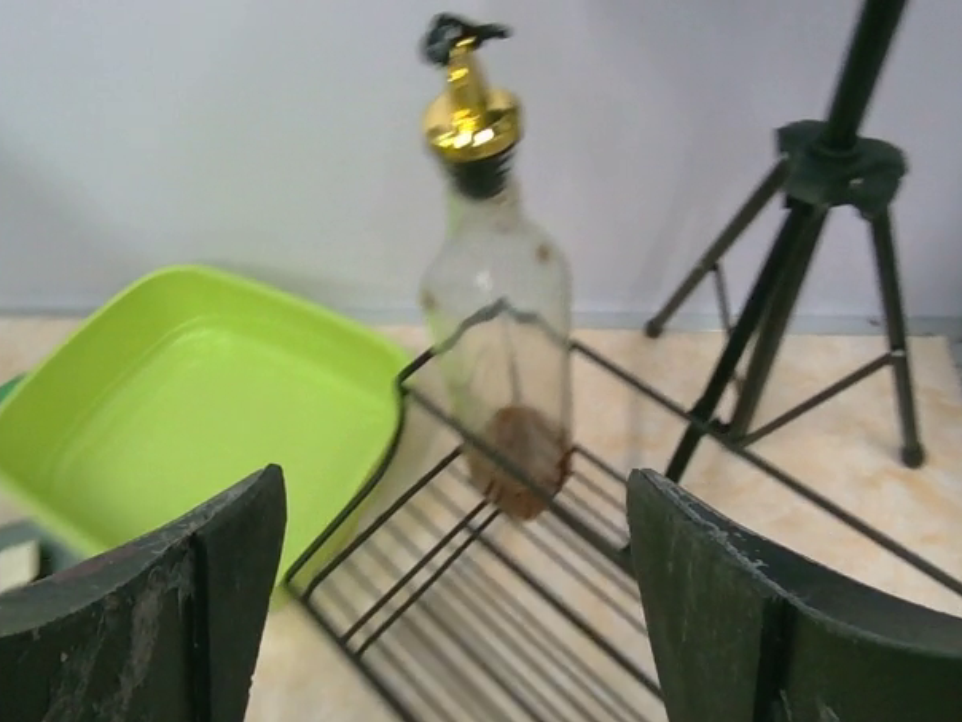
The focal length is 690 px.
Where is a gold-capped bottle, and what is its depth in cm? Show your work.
Pixel: (499, 278)
Edges: (428, 267), (567, 265)
Size in pixels = √((567 − 428)² + (267 − 265)²) = 139 px
Physical size ≈ 5.9 cm
Distance = focal length × physical size / size in pixels = 690 × 5.9 / 139 = 29.3 cm
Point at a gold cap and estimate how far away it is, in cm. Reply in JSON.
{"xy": [470, 123], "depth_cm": 23.1}
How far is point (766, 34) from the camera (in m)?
0.493
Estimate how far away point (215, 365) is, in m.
0.728
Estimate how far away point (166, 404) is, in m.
0.706
